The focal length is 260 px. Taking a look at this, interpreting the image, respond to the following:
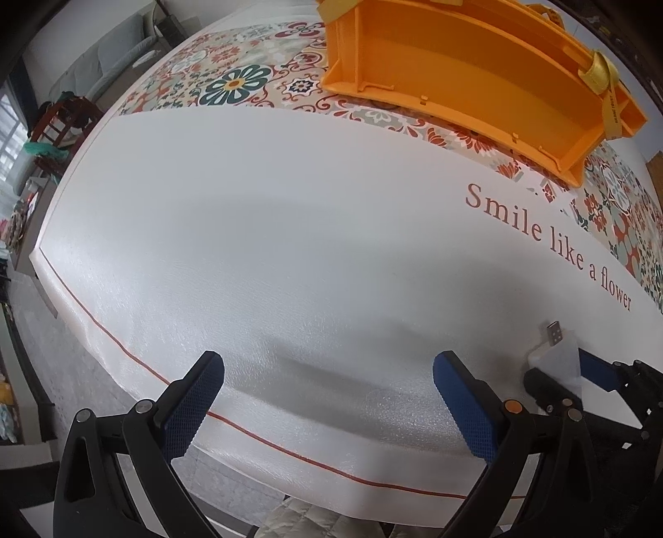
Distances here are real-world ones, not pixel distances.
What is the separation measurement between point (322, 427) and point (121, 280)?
0.682 ft

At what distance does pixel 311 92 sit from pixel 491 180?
19.2 cm

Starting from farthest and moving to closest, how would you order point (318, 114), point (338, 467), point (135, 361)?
point (318, 114)
point (135, 361)
point (338, 467)

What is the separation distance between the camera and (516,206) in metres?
0.166

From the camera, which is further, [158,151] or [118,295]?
[158,151]

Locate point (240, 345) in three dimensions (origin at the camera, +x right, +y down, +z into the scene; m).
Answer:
(-0.057, 0.042, 0.156)

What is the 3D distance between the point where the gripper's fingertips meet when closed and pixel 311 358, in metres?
0.026

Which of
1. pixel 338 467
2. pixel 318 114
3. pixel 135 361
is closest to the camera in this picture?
pixel 338 467

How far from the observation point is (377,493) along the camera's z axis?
126 mm

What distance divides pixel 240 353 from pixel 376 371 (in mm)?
87

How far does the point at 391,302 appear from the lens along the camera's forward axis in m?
0.156

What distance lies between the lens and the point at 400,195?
173 millimetres

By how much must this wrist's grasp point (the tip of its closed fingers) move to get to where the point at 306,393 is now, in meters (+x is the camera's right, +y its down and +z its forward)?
(-0.014, 0.034, 0.016)

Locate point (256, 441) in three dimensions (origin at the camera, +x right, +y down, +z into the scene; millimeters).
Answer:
(-48, 106, 140)

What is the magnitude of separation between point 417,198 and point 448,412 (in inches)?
5.92

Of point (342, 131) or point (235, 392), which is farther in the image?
point (342, 131)

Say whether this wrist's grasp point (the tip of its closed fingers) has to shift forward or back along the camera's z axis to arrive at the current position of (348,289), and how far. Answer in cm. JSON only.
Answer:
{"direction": "forward", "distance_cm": 2.9}

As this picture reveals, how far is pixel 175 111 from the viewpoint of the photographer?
0.225 metres

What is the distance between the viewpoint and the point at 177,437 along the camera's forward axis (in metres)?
0.063

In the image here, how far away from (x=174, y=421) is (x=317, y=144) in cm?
20.7

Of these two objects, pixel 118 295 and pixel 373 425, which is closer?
pixel 373 425

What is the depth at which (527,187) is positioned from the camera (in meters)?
0.170

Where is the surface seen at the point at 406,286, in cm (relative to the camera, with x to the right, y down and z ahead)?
(5.0, 0.3, 15.8)

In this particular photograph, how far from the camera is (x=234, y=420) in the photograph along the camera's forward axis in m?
0.144

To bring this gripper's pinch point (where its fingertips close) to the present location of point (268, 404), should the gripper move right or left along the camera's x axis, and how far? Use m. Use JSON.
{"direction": "left", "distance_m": 0.038}

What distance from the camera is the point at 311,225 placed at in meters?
0.171

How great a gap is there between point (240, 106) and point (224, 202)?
0.128m
